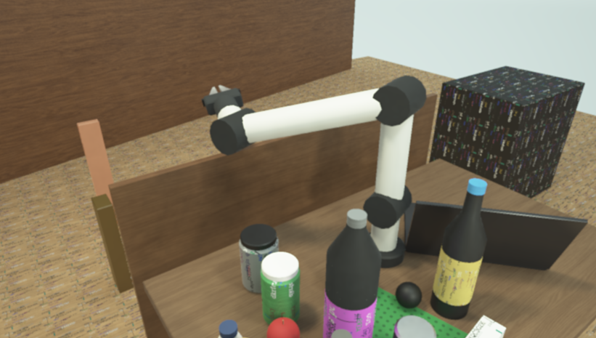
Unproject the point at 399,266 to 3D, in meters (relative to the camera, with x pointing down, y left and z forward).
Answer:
(0.232, -0.242, 0.983)

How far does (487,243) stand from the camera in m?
0.933

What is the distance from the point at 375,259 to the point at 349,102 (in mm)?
335

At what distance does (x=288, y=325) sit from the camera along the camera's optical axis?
75.9cm

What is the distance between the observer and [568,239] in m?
0.863

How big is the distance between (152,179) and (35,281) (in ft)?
5.676

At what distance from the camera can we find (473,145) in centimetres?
259.5

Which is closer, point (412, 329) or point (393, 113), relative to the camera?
point (412, 329)

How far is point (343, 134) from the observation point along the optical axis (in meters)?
1.229

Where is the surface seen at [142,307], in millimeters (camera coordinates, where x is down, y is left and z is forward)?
(351, 393, 1040)

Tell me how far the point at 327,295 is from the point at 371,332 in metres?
0.111

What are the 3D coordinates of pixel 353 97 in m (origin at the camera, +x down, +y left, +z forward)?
(-0.146, -0.113, 0.833)

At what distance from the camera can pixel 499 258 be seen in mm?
968

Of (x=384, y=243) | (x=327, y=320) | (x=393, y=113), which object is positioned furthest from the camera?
(x=384, y=243)

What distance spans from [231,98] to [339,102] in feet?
0.991

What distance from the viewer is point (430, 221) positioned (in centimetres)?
91.0

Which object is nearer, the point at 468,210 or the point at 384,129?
the point at 468,210

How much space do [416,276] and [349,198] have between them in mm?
359

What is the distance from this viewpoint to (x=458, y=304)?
82.1cm

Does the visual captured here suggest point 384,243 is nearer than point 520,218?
No

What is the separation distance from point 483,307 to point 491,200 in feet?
1.515

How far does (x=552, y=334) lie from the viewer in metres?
0.810

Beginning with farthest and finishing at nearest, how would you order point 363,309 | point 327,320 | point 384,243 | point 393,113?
1. point 384,243
2. point 393,113
3. point 327,320
4. point 363,309
